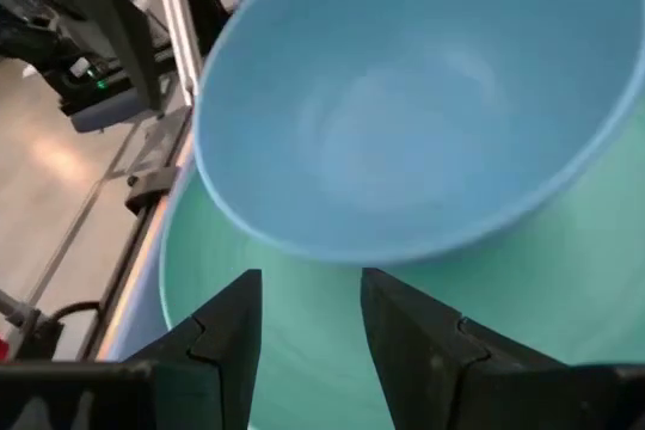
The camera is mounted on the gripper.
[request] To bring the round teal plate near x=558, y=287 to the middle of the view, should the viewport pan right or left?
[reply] right
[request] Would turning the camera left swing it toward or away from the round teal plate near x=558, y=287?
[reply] away from
